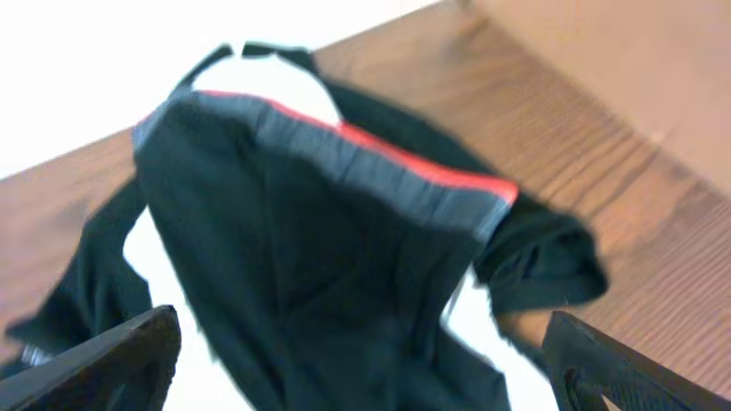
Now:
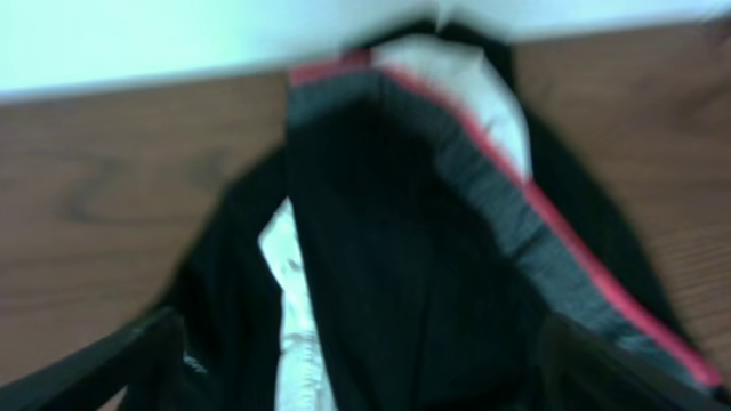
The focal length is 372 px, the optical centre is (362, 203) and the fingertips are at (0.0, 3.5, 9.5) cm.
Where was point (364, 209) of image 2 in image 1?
[206, 185]
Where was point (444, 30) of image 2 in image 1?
[243, 51]
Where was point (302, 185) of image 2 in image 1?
[153, 188]
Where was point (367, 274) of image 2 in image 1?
[217, 230]
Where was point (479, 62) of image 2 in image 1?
[279, 63]
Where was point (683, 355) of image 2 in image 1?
[487, 186]
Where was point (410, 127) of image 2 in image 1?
[223, 114]
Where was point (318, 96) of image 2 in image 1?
[151, 123]
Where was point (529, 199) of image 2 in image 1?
[341, 134]
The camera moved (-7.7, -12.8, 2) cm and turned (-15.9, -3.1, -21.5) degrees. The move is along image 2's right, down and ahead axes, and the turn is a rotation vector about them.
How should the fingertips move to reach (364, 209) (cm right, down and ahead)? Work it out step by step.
Same point in image 1: (206, 185)
Lens distortion: small
Corrected for the turn = (206, 185) rotated by (15.9, 3.1, 21.5) degrees = (256, 24)
Parallax in y = 24 - 209 = -185 px
Pixels from centre = 24 - 203 = -179 px
Depth = (focal length × move down - pixels from centre × move ahead) / parallax = (372 × (-12.8) - (-179) × 2) / (-185) = (-4761.6 - (-358)) / (-185) = -4403.6 / (-185) = 23.8 cm
Right of the camera = (x - centre x) × depth / focal length = (364 - 362) × 23.8 / 372 = 0.1 cm
Down from the camera = (y - centre y) × depth / focal length = (209 - 203) × 23.8 / 372 = 0.4 cm
Offset = (right, down, depth) - fingertips = (0.1, 0.4, 23.8) - (0.0, 3.5, 9.5) = (0.1, -3.1, 14.3) cm
Would closing now pinch that exact spot? no
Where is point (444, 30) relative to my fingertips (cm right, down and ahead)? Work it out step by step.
Same point in image 1: (243, 51)
Lens distortion: small
Corrected for the turn = (243, 51) rotated by (15.9, 3.1, 21.5) degrees = (340, -122)
Parallax in y = -122 - 30 = -152 px
Pixels from centre = -122 - 203 = -325 px
Depth = (focal length × move down - pixels from centre × move ahead) / parallax = (372 × (-12.8) - (-325) × 2) / (-152) = (-4761.6 - (-650)) / (-152) = -4111.6 / (-152) = 27.1 cm
Right of the camera ≈ 6.1 cm
Down from the camera ≈ -12.7 cm
Offset = (right, down, depth) - fingertips = (6.1, -12.7, 27.1) - (0.0, 3.5, 9.5) = (6.1, -16.2, 17.6) cm
Would closing now pinch that exact spot? no
